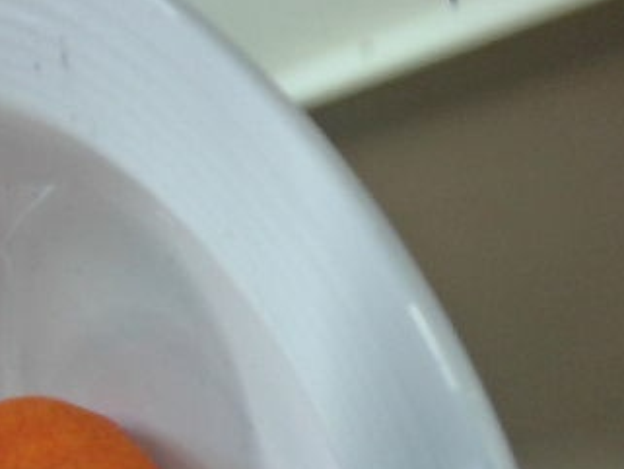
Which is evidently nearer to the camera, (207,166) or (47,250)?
(207,166)

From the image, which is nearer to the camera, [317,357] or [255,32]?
[317,357]

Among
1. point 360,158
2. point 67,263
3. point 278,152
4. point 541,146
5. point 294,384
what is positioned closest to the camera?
point 278,152

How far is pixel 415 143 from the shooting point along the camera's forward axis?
23.4cm

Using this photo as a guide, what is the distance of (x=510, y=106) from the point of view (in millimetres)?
218

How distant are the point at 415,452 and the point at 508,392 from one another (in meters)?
0.134

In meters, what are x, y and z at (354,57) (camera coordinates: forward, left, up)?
(0.234, -0.011, 0.045)

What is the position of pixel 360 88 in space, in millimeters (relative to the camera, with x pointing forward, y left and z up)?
(237, -13, 38)

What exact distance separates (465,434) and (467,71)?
0.135m

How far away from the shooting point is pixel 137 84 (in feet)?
0.416

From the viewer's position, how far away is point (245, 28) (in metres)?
0.251

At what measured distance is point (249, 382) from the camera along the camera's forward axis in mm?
170

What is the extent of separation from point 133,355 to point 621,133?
0.118 meters

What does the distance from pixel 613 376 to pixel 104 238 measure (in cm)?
12.6

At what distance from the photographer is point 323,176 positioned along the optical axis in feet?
0.366

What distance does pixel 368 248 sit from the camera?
0.359 ft

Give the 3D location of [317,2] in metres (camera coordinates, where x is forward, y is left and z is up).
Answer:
(0.237, -0.002, 0.059)

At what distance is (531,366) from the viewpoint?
0.754 ft

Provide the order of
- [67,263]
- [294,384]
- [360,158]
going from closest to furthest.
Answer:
[294,384], [67,263], [360,158]

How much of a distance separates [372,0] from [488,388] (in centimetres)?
10.4

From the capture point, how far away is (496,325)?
23.3 centimetres

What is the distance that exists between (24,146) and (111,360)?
0.051 meters

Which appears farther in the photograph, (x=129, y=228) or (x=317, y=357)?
(x=129, y=228)
